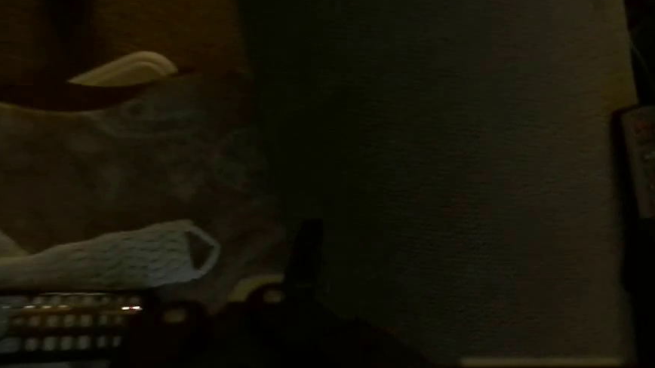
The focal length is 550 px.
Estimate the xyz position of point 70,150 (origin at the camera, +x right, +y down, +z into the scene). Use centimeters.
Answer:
(-18.0, -2.4, 40.7)

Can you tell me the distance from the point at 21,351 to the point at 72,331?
30mm

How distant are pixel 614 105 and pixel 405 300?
178mm

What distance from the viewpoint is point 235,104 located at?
425 millimetres

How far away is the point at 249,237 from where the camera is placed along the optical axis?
44.0 cm

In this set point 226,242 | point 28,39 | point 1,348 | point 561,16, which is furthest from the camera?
point 28,39

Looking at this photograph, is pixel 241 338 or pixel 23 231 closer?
pixel 241 338

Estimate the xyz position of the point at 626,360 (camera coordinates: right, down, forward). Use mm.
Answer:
(191, 113, 343)

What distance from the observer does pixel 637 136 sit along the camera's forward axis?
1.050 ft

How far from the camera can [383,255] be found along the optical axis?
33.1cm

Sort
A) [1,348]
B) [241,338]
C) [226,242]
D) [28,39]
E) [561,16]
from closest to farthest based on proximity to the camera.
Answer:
1. [241,338]
2. [561,16]
3. [1,348]
4. [226,242]
5. [28,39]

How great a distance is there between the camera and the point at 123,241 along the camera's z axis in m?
0.41

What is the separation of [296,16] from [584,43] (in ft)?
0.57

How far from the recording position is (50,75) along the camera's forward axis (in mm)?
871

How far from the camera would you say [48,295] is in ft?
1.29

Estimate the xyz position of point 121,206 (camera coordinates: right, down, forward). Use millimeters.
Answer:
(-149, 16, 419)

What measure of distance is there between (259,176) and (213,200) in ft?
0.13

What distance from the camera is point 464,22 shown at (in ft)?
0.98

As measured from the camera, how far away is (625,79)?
0.34m

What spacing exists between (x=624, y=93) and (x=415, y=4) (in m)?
0.16

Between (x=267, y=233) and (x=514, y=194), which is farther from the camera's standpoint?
(x=267, y=233)

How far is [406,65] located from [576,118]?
11.0cm

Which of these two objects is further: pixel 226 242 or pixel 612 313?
pixel 226 242
